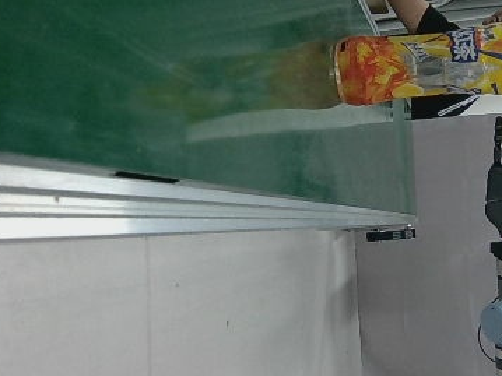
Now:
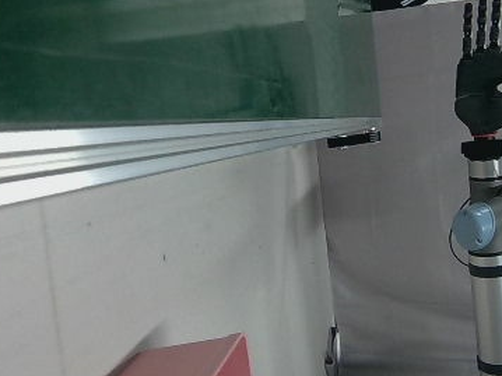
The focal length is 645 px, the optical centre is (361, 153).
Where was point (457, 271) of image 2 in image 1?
[485, 370]
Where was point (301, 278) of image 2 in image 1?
[335, 365]
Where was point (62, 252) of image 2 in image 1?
[158, 305]
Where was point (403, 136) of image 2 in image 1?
[436, 235]
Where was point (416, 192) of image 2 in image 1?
[446, 289]
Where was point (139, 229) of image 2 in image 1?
[211, 296]
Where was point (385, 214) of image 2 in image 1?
[416, 310]
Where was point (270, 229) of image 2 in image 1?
[311, 314]
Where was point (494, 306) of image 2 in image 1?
out of view
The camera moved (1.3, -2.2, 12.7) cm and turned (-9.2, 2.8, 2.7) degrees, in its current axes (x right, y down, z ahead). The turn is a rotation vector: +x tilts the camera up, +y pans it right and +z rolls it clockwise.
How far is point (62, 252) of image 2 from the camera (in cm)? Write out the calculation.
Match in image 1: (158, 305)
Lens distortion: small
With the camera's turn undone = (158, 305) rotated by (9.2, -2.8, -2.7) degrees = (133, 210)
Parallax in x = 133 − 62 = 71 px
Pixels from centre = 133 − 361 = -228 px
Depth = (focal length × move right − pixels from centre × move ahead) ÷ parallax = (645 × 1.3 − (-228) × 12.7) ÷ 71 = (838.5 − (-2895.6)) ÷ 71 = 3734.1 ÷ 71 = 52.6 cm
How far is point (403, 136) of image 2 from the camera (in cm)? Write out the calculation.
Match in image 1: (436, 235)
Lens distortion: small
With the camera's turn undone = (436, 235) rotated by (9.2, -2.8, -2.7) degrees = (405, 128)
Parallax in y = 128 − 136 = -8 px, too small to triangulate
Estimated depth ≈ 163.5 cm
